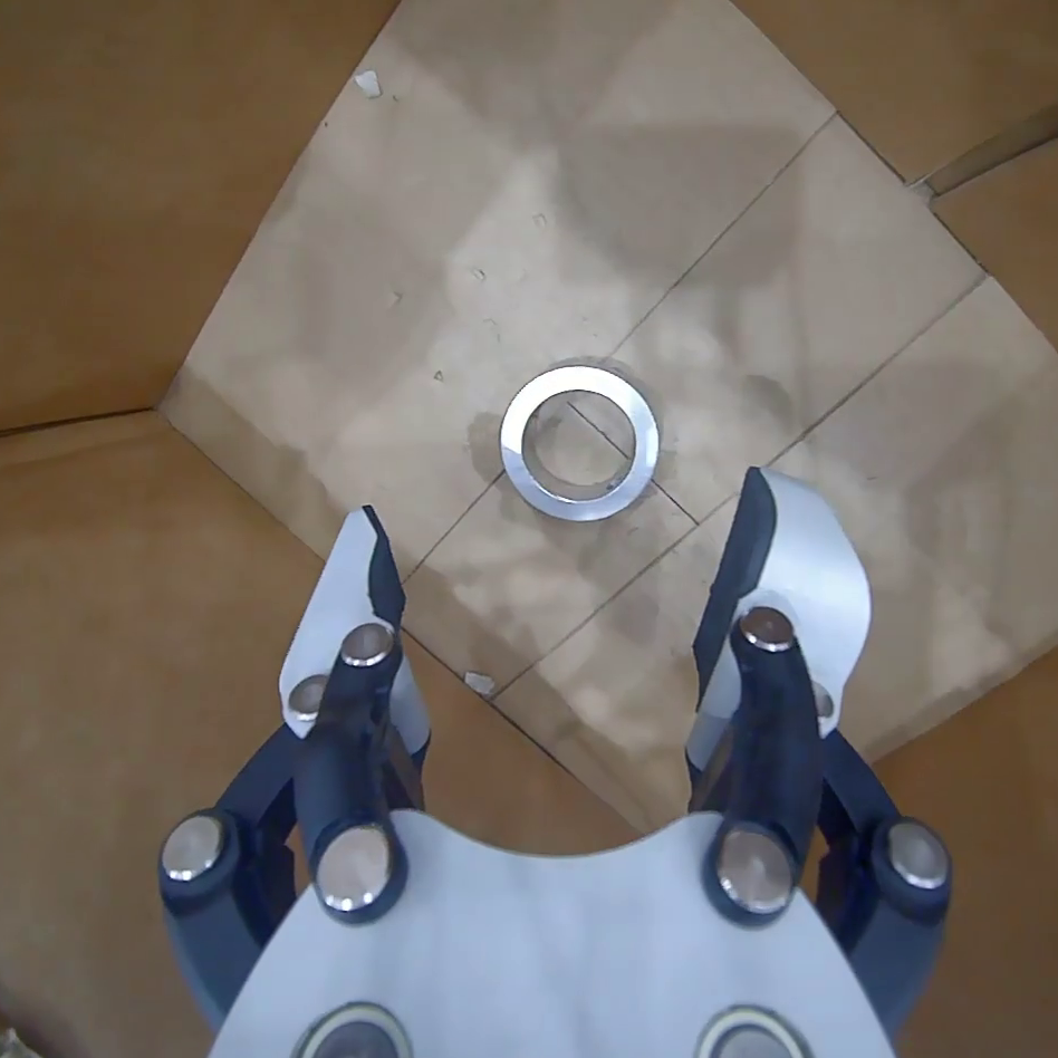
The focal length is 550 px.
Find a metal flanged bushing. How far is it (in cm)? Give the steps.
Location: (545, 491)
Edges: (500, 443), (659, 443)
Apparent span = 659 - 500 = 159 px
Real span: about 5.2 cm
Distance from the camera = focal length * real span / apparent span = 550 * 5.2 / 159 = 18.0 cm
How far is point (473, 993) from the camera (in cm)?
5.0
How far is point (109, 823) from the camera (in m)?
0.120
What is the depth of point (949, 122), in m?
0.120
